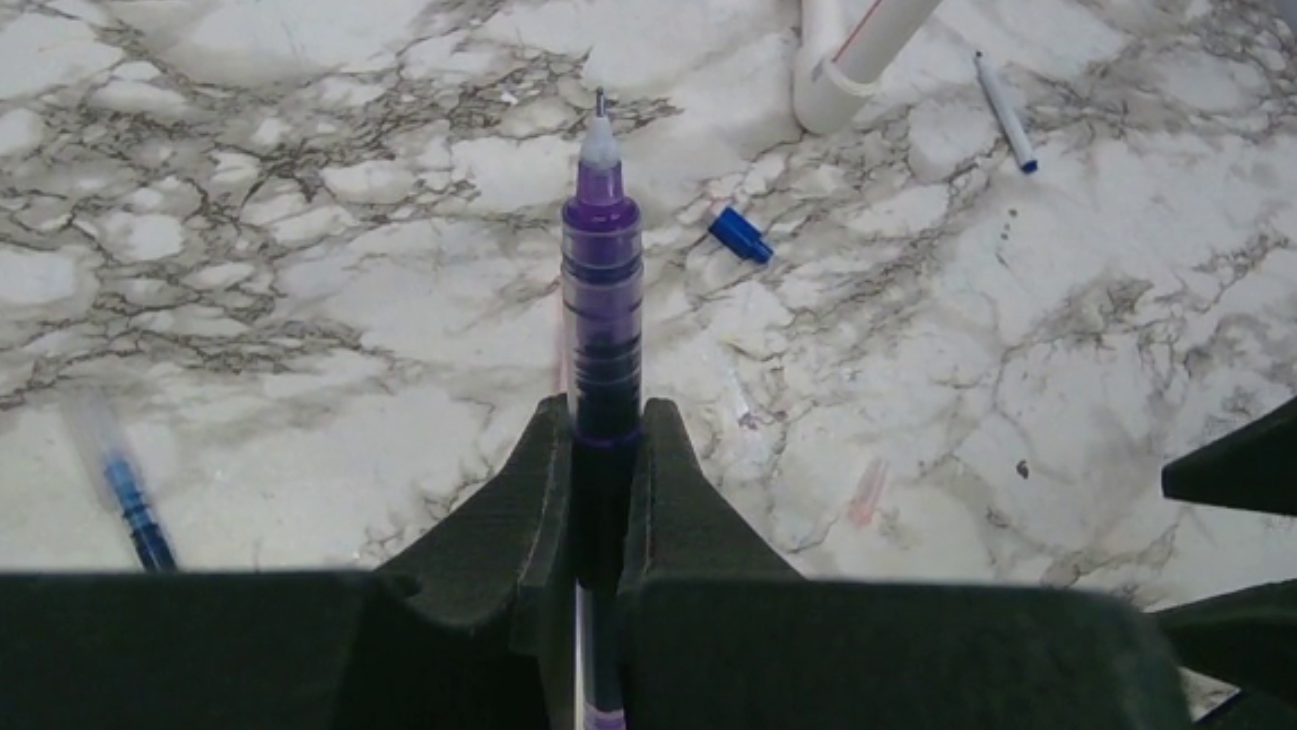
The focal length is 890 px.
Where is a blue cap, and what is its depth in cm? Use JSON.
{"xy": [740, 233], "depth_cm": 43.9}
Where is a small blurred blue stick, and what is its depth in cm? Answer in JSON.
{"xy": [129, 505], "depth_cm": 31.8}
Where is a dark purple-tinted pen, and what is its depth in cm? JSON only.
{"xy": [599, 263], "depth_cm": 10.3}
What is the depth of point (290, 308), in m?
0.37
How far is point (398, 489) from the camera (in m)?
0.35
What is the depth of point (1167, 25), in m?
0.65
